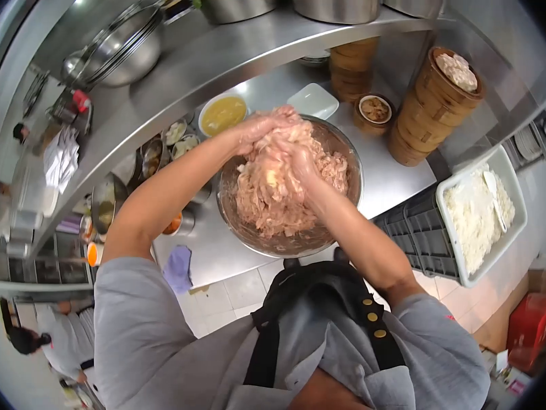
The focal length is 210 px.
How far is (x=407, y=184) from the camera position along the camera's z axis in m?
0.590

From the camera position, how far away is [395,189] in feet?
1.990

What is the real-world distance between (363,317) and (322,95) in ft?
2.253

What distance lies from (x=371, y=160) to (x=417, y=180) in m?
0.177

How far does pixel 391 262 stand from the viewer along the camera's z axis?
0.980ft

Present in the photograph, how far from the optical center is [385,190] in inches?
24.45

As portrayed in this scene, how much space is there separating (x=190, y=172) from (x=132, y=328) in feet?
0.724

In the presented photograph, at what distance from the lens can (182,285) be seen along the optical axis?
64.3 centimetres

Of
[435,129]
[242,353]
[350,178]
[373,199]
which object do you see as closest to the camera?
[242,353]

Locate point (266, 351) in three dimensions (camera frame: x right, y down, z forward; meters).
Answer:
(-0.006, 0.165, 0.197)

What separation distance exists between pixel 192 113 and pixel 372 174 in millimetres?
746

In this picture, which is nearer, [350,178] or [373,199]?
[350,178]

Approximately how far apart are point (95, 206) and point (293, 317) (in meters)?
0.709

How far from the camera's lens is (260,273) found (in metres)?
1.500

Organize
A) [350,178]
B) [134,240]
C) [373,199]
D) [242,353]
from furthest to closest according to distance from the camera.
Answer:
1. [373,199]
2. [350,178]
3. [134,240]
4. [242,353]

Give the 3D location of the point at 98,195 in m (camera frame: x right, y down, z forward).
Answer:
(-0.589, -0.029, 0.536)

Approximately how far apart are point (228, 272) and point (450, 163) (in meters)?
0.817

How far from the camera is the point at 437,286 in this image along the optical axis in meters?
1.157

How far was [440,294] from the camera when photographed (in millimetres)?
1111

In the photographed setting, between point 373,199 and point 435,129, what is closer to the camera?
point 435,129

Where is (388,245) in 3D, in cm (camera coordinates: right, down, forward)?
(19.1, 6.7, 30.7)

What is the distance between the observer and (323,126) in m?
0.557

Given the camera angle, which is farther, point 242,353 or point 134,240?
point 134,240
